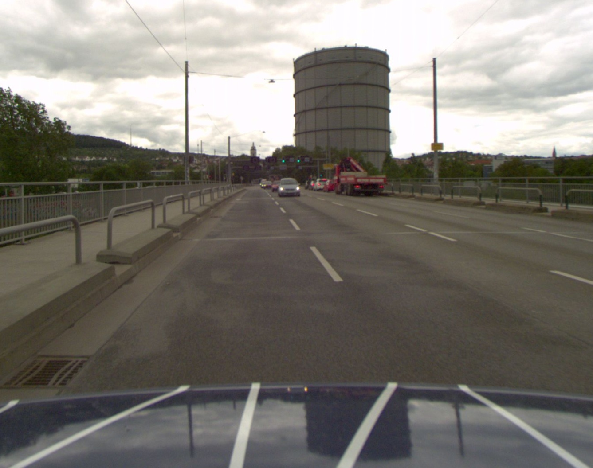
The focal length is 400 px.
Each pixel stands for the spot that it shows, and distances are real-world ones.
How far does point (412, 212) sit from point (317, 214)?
4110 mm

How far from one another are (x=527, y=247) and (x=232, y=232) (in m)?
7.63

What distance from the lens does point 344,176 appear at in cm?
3703

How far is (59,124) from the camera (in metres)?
71.7

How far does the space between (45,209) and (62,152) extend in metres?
74.9

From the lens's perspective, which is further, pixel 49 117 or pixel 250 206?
pixel 49 117

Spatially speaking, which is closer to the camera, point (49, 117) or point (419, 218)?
point (419, 218)

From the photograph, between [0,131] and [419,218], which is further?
[0,131]

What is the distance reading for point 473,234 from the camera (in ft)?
36.1

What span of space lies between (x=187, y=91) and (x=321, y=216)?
66.2ft

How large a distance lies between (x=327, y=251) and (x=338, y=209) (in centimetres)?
979

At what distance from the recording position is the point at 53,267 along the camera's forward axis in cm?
678

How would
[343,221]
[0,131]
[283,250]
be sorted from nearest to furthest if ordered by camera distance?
[283,250] < [343,221] < [0,131]

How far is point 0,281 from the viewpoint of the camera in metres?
5.84

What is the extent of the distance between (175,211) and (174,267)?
11.2 metres

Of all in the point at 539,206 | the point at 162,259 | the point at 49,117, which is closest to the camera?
the point at 162,259

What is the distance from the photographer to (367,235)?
11.2 meters

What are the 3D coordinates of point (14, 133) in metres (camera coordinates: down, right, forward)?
(-17.42, -49.71, 64.37)

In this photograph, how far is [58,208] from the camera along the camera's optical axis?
9687mm

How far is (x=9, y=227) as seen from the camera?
7.69 meters

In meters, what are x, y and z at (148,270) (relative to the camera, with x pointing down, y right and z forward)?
(0.67, -2.79, 7.39)

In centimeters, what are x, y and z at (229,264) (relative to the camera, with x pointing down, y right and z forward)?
(58, -137, 800)

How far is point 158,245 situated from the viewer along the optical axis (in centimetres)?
839
